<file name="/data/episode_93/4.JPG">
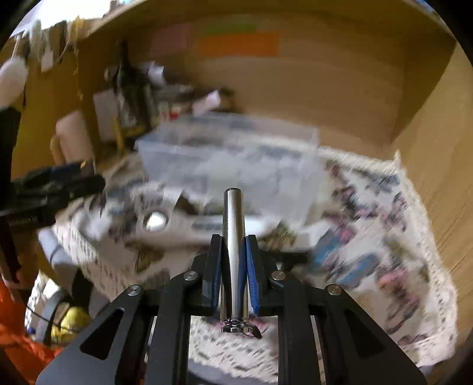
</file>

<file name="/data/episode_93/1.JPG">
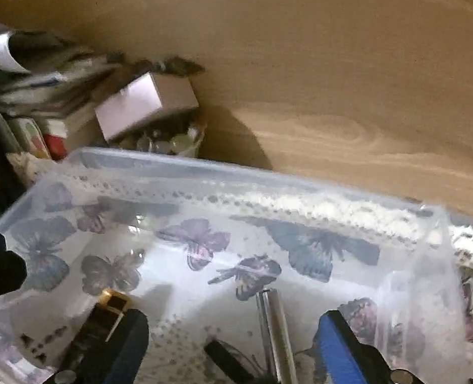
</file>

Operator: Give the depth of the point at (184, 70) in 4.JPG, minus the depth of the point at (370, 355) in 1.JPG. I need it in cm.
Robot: 33.3 centimetres.
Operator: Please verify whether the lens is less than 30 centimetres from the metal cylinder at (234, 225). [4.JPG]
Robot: Yes.
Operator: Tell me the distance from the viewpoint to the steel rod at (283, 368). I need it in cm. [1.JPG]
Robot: 14.0 centimetres.
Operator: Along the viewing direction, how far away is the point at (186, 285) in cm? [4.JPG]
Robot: 7.1 centimetres.
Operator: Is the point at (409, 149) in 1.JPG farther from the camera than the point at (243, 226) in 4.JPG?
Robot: Yes.
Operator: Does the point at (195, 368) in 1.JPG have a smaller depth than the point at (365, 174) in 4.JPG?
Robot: Yes.
